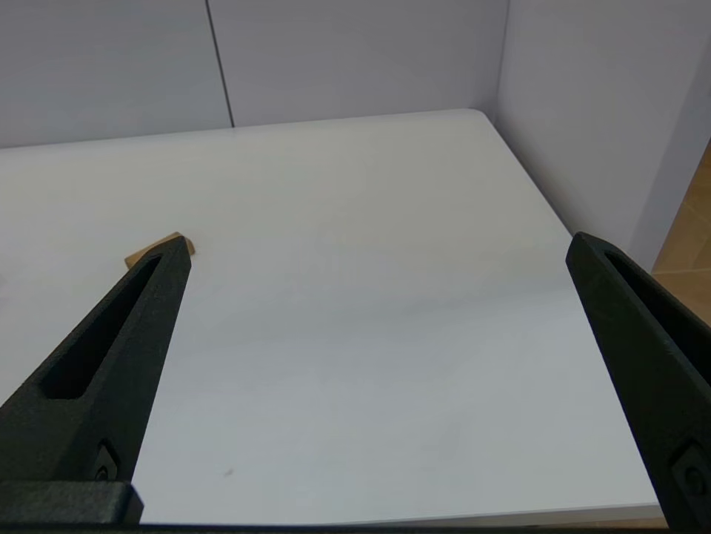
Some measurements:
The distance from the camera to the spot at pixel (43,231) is 498 mm.
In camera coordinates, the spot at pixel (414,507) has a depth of 258 mm.
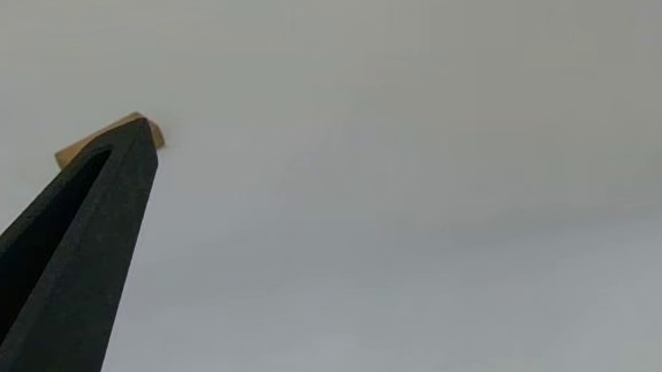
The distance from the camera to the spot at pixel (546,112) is 450 mm.
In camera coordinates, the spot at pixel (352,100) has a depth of 483 mm.
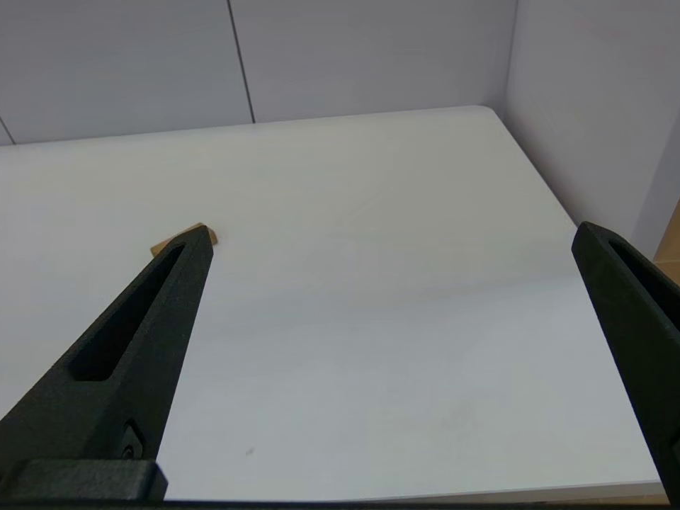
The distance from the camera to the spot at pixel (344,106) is 692 mm.
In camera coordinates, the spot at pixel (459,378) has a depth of 310 mm.
